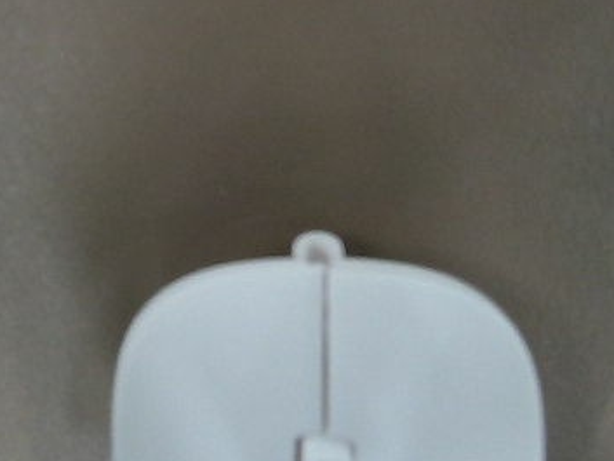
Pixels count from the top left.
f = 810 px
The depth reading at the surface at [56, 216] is 11 cm.
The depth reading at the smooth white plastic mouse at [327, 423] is 11 cm.
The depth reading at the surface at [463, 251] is 11 cm.
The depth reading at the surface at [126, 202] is 11 cm.
